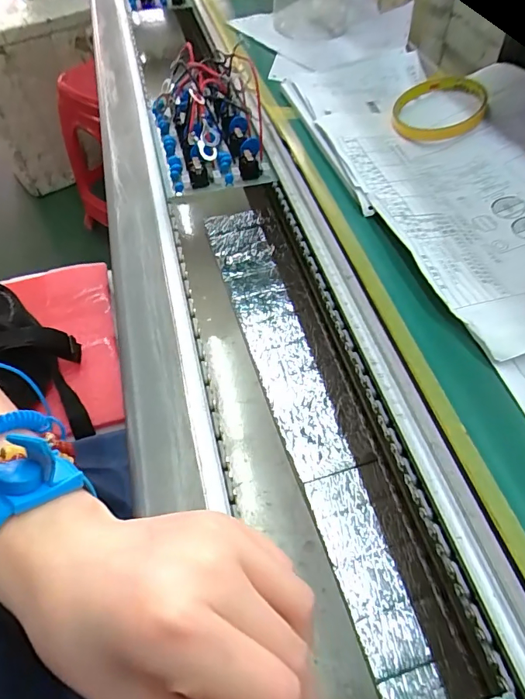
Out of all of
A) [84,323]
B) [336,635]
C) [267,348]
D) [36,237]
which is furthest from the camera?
[36,237]

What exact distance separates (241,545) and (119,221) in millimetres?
278

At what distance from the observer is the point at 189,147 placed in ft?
1.331

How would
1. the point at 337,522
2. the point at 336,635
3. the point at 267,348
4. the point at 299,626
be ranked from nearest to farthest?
the point at 299,626 < the point at 336,635 < the point at 337,522 < the point at 267,348

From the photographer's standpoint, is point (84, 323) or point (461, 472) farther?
point (84, 323)

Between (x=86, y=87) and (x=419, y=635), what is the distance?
130.5 cm

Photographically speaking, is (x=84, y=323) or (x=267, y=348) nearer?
(x=267, y=348)

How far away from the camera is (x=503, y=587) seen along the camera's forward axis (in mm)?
201

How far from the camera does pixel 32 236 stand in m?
1.950

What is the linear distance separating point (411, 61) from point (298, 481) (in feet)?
1.483

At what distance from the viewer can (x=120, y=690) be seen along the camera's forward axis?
0.475 ft

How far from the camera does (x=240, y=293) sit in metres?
0.450

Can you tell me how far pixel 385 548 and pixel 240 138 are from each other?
36.7 centimetres

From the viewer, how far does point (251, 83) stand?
1.486ft

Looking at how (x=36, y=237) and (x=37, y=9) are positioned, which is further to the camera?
(x=36, y=237)

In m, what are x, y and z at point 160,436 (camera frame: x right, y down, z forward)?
(-0.057, 0.049, 0.245)

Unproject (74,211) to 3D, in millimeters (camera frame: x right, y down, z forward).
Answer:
(-777, -573, 1820)

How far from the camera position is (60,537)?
0.581 ft

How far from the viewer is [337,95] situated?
18.02 inches

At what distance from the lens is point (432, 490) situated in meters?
0.230

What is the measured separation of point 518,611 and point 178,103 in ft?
1.628

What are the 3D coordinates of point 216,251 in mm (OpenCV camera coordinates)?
(-50, -108, 484)

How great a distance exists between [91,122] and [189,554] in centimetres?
126.5
